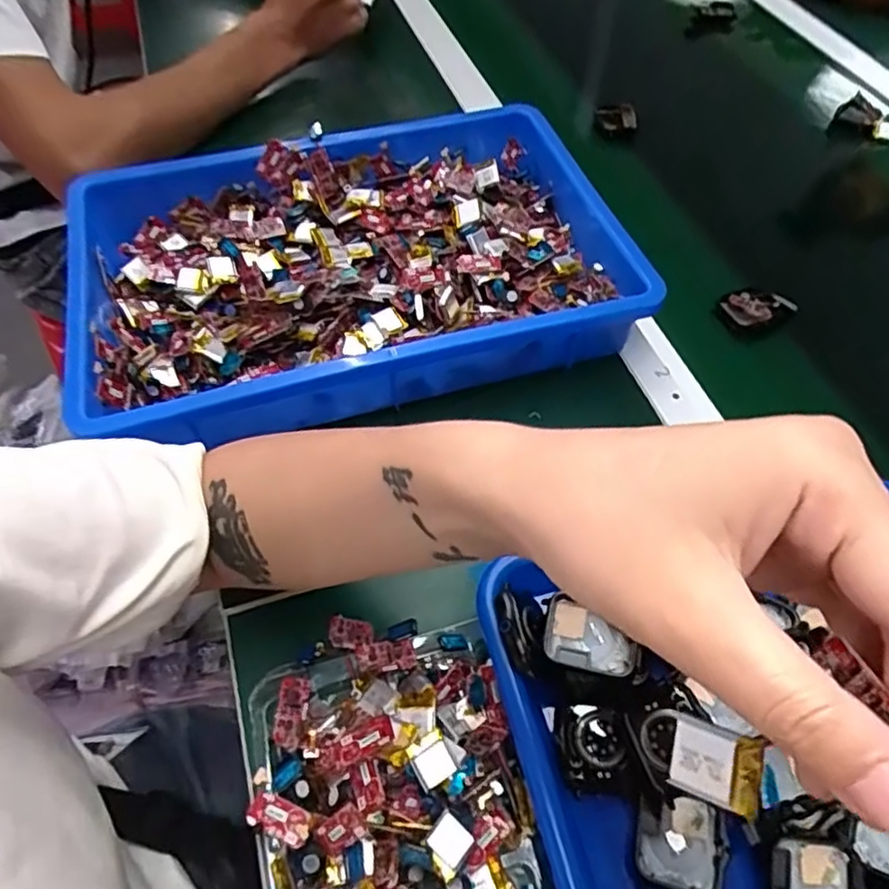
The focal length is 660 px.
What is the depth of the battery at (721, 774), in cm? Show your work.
Edges: (671, 752), (761, 782)
True size ~ 2.3 cm
Size in pixels = sqrt((761 - 671)**2 + (782 - 752)**2) = 95 px
Distance from the camera = focal length * true size / size in pixels = 660 * 2.3 / 95 = 16.0 cm
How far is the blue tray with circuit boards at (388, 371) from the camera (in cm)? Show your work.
Edges: (60, 394), (667, 291)
True size ~ 44.6 cm
Size in pixels = sqrt((667 - 60)**2 + (394 - 291)**2) = 616 px
Distance from the camera = focal length * true size / size in pixels = 660 * 44.6 / 616 = 47.8 cm
